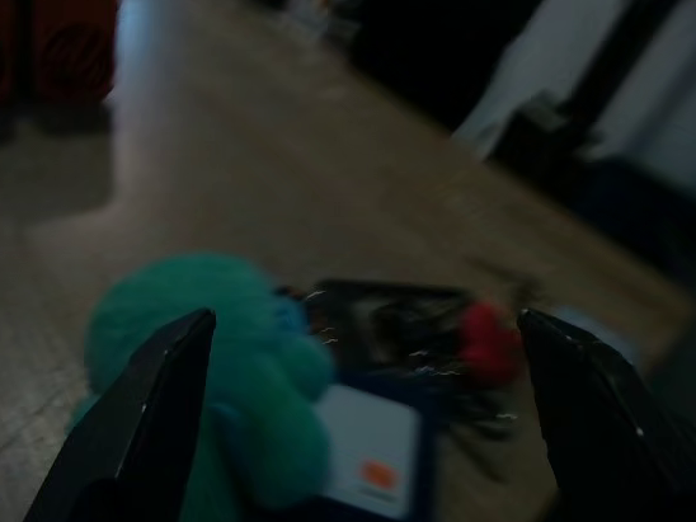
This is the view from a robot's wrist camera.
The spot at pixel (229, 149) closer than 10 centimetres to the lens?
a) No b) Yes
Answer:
a
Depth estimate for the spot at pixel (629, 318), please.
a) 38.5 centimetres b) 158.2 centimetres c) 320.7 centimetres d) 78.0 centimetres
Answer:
a
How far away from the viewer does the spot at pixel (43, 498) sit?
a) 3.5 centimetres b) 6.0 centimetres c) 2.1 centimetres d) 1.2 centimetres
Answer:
b
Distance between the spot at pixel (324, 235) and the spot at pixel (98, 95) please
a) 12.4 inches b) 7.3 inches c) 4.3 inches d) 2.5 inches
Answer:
b
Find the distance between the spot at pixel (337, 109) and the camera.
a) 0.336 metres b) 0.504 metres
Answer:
b
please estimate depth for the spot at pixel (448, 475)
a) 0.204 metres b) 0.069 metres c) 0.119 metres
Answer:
a
